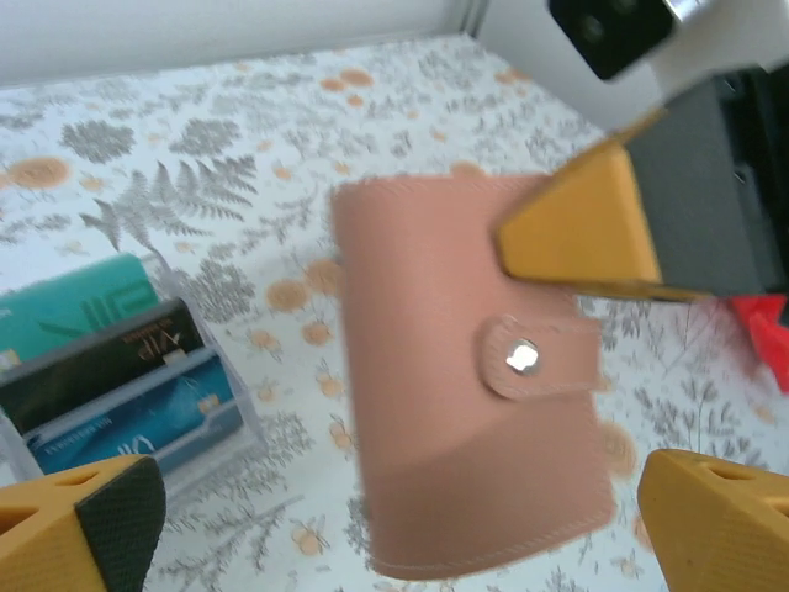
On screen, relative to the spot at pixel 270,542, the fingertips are higher.
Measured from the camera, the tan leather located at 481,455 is 127 millimeters away.
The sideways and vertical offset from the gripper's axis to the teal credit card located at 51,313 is 176 millimeters left and 42 millimeters down.
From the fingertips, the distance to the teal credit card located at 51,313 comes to 233 millimeters.
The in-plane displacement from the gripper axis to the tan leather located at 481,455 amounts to 22 millimeters right and 20 millimeters down.
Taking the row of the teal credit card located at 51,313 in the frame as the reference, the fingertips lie below it.
